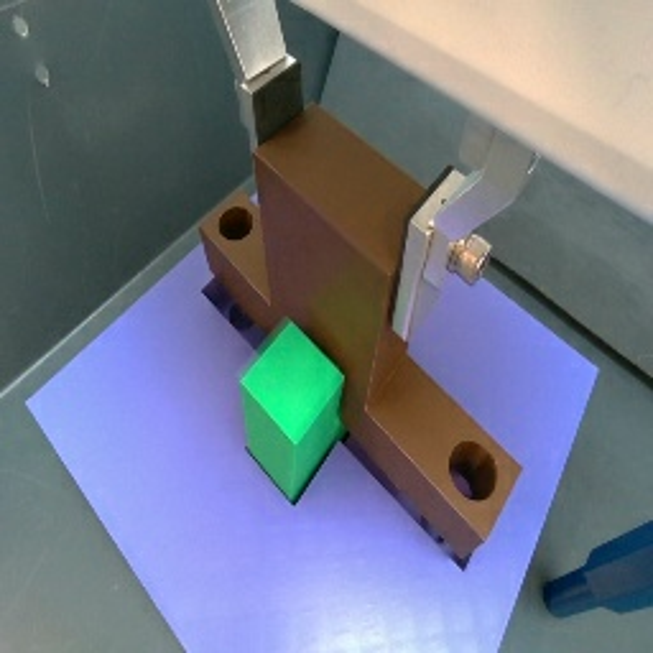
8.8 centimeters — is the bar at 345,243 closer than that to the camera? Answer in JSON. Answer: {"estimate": false}
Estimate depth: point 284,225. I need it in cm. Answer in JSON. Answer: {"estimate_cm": 14.8}
